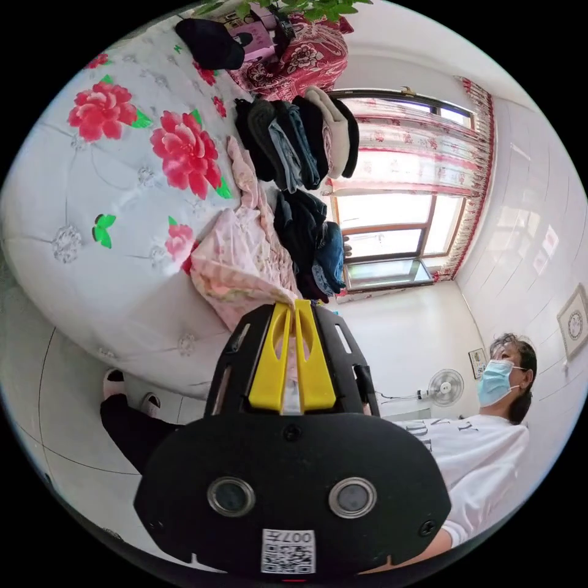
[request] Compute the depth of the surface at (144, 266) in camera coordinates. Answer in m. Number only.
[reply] 0.167
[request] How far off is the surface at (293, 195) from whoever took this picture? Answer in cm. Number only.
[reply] 87.1
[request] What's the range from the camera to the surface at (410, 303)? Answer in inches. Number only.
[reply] 104.8
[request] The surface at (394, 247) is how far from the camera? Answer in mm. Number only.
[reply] 2714
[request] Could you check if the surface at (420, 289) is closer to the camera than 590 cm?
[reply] Yep
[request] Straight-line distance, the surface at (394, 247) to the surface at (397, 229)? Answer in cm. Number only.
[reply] 39.6
